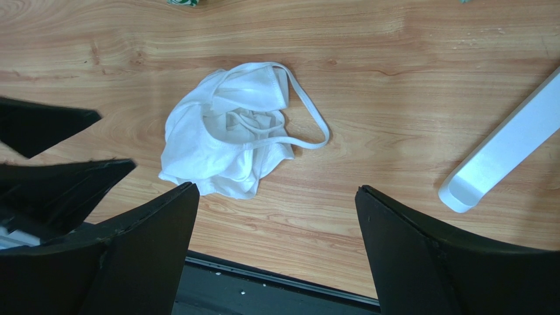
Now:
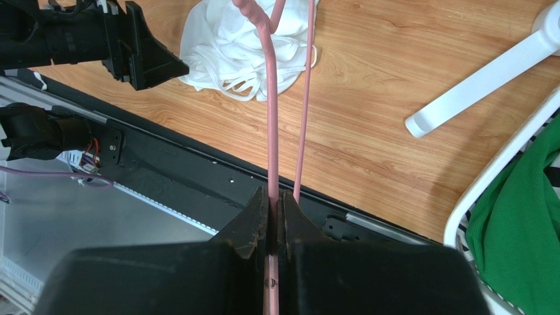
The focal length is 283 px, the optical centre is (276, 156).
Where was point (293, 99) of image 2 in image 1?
[288, 186]
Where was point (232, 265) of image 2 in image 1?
on the gripper
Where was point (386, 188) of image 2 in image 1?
hidden
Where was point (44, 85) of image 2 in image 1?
hidden
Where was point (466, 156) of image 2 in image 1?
[538, 219]
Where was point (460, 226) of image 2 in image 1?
out of view
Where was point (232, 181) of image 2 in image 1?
[243, 293]
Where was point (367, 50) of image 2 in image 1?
[361, 111]
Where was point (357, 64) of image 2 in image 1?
[353, 130]
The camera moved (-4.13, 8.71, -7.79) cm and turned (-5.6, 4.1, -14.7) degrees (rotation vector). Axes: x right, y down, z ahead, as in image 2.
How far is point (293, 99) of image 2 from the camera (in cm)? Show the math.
Match in image 1: (288, 186)
Lens distortion: small
With the camera's turn undone = (288, 186) rotated by (5.6, -4.1, 14.7) degrees = (263, 158)
Parallax in y = 158 - 99 = 59 px
Pixels from centre = 158 - 156 = 2 px
Depth = (focal length * move down - pixels from centre * move ahead) / parallax = (283 * 8.71 - 2 * (-7.79)) / 59 = (2464.93 - (-15.58)) / 59 = 2480.51 / 59 = 42.0 cm
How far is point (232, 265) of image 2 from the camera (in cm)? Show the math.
Match in image 1: it moves with the camera, so can't triangulate
Estimated depth: about 4.0 cm
